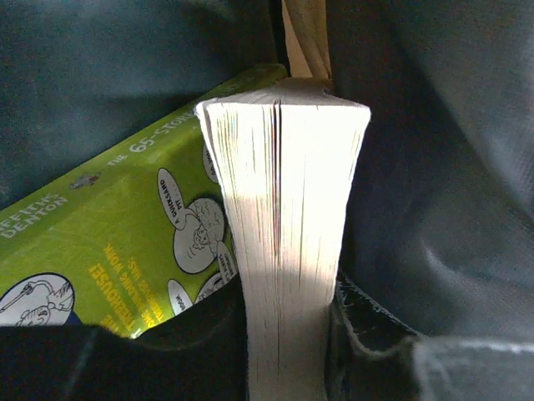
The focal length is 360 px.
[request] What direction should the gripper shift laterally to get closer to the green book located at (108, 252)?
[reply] left
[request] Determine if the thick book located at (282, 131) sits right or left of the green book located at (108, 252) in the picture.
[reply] right
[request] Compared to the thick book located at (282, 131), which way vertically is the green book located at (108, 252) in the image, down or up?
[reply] down
